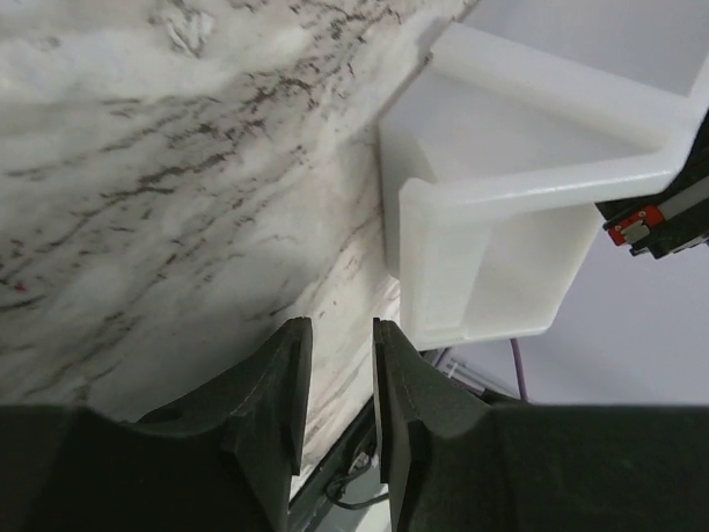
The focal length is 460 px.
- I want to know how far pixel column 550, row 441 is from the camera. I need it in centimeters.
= 3.1
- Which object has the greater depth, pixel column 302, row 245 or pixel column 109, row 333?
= pixel column 302, row 245
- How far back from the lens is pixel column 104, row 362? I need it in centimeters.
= 9.0
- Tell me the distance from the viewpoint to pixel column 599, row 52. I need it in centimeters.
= 12.8
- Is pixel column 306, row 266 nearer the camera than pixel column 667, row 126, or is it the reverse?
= pixel column 667, row 126
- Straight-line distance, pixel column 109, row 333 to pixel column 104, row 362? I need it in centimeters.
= 0.7
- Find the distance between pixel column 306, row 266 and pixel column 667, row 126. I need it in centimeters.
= 10.7
